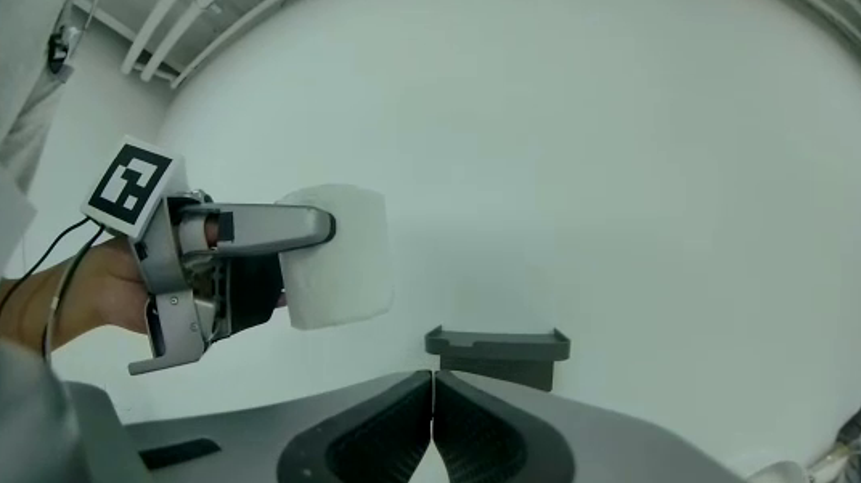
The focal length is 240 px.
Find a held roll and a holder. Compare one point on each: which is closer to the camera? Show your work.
Held roll: at (341, 255), depth ≈ 17.5 cm
Holder: at (498, 352), depth ≈ 24.9 cm
Comparison: 17.5 < 24.9
Answer: held roll
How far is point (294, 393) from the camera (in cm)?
41.0
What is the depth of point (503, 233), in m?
0.349
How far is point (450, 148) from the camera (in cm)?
39.3
